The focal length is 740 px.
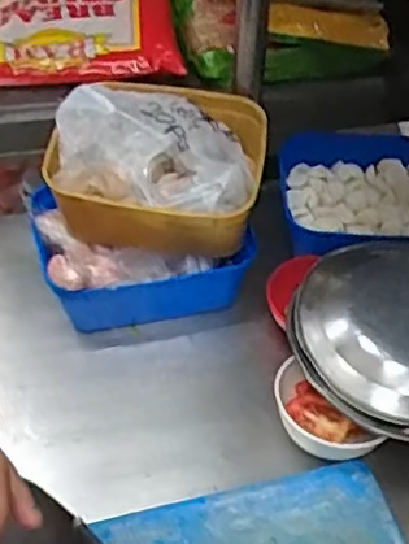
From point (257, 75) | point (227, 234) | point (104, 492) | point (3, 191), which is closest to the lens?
point (104, 492)

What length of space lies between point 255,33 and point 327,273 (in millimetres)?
245

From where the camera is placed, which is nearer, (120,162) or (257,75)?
(120,162)

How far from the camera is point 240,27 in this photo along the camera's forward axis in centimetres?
73.6

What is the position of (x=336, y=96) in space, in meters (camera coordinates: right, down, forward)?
(0.152, -0.199, 0.868)

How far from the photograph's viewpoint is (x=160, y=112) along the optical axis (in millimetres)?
723

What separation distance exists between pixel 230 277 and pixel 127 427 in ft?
0.566

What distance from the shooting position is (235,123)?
74.4 cm

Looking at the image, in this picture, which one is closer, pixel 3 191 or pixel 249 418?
pixel 249 418

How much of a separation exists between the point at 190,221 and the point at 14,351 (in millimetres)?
206

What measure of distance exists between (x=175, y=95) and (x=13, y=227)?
0.235 m

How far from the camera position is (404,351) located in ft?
1.950

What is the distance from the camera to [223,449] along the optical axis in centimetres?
63.7

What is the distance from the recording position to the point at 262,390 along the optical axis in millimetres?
671

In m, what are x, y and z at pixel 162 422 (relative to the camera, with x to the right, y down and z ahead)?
(-0.037, 0.133, 0.650)

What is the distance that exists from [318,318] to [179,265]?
0.152 m

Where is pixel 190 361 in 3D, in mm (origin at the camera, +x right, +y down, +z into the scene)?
(-13, 85, 704)

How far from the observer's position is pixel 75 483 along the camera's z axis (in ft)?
2.007

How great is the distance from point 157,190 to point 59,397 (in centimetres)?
20.5

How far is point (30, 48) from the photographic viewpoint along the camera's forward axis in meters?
0.824

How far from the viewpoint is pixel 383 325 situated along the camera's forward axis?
1.997 ft

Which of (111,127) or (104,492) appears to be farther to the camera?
(111,127)

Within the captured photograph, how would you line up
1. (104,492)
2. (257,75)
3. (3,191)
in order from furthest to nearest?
(3,191) > (257,75) > (104,492)
